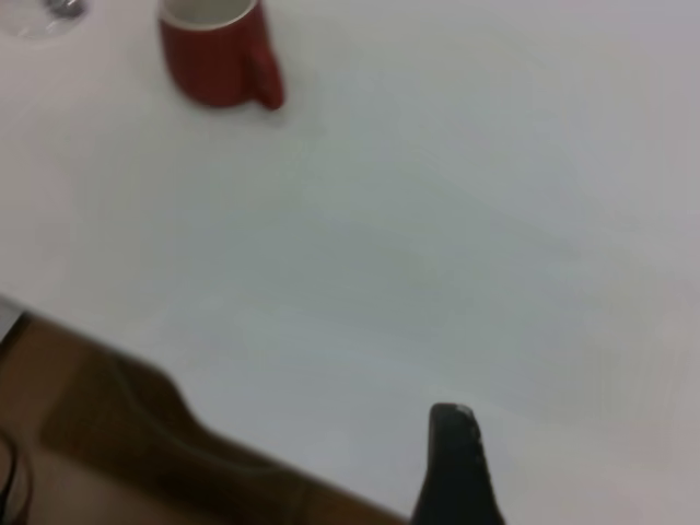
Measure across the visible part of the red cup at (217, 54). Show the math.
True size ≈ 9.0 cm
Endpoints: (165, 54), (273, 54)
Size in pixels = 273 - 165 = 108 px
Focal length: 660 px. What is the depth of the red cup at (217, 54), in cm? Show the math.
Distance = focal length · true size / size in pixels = 660 · 9.0 / 108 = 55.0 cm
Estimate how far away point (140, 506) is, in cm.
114.4
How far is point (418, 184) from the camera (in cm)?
55.6
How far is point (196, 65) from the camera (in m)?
0.533
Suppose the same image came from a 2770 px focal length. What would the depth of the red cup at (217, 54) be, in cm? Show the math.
Distance = focal length · true size / size in pixels = 2770 · 9.0 / 108 = 230.8 cm
